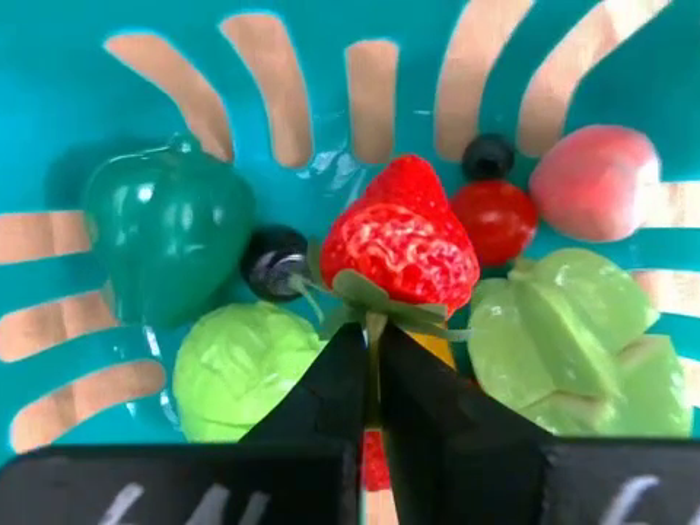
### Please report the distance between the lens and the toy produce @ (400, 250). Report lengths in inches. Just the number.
4.1

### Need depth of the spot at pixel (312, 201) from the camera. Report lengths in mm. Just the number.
161

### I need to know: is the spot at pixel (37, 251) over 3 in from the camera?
yes

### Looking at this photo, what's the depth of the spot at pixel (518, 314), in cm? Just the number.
13.0

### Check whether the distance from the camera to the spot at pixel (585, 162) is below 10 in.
yes

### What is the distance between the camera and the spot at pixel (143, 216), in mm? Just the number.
124

